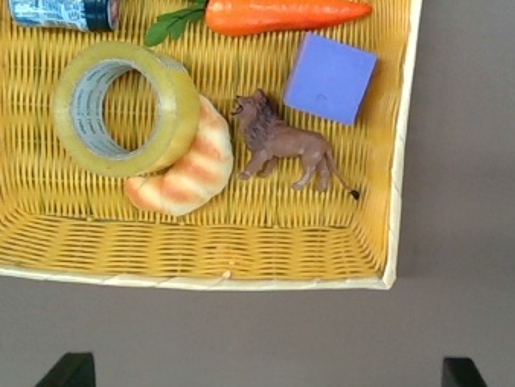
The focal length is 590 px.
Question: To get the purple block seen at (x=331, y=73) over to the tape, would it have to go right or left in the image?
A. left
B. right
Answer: A

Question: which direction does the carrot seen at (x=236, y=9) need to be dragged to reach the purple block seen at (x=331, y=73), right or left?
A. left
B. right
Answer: B

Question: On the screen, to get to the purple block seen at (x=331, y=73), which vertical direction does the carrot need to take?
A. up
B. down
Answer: B

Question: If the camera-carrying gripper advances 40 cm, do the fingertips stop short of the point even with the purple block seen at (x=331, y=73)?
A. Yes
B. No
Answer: B

